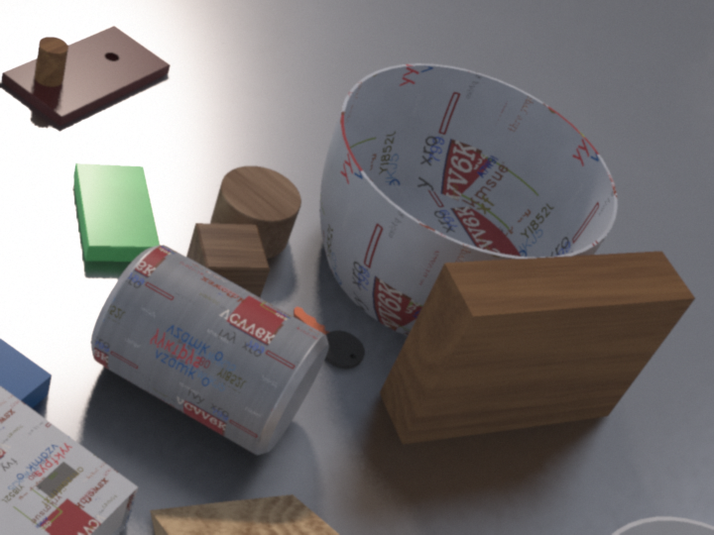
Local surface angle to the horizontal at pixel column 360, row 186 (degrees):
90
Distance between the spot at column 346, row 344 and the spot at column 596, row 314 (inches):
6.2
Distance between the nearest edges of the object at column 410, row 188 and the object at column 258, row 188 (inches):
0.5
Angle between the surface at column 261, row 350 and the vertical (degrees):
68
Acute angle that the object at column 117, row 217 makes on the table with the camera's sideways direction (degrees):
74
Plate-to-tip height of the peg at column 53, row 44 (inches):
1.1
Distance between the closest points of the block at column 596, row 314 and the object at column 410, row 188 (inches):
0.3
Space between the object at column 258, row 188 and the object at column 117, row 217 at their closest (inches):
1.6
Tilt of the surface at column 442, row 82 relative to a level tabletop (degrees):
89
